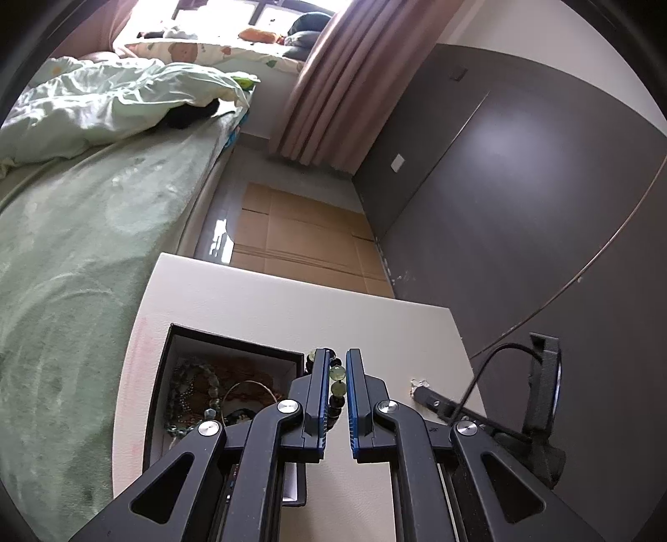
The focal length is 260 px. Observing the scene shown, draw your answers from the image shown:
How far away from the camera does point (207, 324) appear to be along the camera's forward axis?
0.22 m

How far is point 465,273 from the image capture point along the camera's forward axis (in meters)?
0.76

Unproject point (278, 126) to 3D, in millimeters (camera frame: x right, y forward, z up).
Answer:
(-320, 1210, 923)

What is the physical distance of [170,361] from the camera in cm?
15.4

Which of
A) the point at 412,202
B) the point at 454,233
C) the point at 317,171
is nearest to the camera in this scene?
the point at 454,233

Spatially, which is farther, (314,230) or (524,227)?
(314,230)

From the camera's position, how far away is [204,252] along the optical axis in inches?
31.77

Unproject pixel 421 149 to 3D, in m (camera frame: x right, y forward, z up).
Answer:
(0.403, 1.027, 0.656)

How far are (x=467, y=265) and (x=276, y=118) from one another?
1331 mm

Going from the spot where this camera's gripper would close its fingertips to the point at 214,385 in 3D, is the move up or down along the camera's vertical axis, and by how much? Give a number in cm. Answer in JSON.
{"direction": "down", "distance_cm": 3.4}

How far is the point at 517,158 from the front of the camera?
586 mm

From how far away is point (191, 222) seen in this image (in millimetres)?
521

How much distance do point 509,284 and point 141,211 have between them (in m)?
0.84

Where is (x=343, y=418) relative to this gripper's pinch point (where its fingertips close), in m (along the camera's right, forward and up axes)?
(0.008, 0.096, -0.089)

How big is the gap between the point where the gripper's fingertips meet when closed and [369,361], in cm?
16.1

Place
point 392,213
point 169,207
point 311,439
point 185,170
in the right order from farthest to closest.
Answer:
1. point 392,213
2. point 185,170
3. point 169,207
4. point 311,439

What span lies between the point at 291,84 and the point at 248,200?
0.78m

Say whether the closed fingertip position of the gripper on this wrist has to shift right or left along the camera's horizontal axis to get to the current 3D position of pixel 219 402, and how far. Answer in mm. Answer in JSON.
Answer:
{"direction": "left", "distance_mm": 82}

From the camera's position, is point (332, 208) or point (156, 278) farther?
point (332, 208)

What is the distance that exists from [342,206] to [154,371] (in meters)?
1.35

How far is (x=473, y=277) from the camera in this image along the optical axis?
2.411ft

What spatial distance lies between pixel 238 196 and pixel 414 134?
0.91 meters

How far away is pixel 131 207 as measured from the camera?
0.846 feet

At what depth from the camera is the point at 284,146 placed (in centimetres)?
131.8

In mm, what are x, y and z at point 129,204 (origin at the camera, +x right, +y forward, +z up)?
(-287, 258, 119)

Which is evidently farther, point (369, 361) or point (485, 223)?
point (485, 223)

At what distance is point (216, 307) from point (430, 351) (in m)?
0.28
